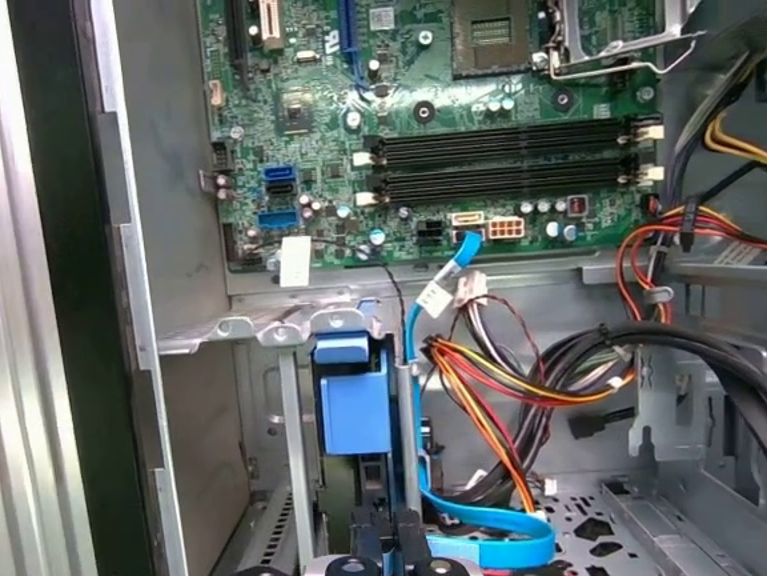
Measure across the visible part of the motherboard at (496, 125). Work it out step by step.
Physical size ≈ 24.0 cm
Opposite edges: (211, 136), (656, 119)
Size in pixels = √((656 − 211)² + (136 − 119)²) = 445 px
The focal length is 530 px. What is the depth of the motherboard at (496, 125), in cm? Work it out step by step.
Depth = focal length × physical size ÷ size in pixels = 530 × 24.0 ÷ 445 = 28.6 cm
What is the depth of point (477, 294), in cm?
29.7
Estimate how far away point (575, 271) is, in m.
0.306
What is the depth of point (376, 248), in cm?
30.0
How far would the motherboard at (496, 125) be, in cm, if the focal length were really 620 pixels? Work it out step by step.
Depth = focal length × physical size ÷ size in pixels = 620 × 24.0 ÷ 445 = 33.4 cm
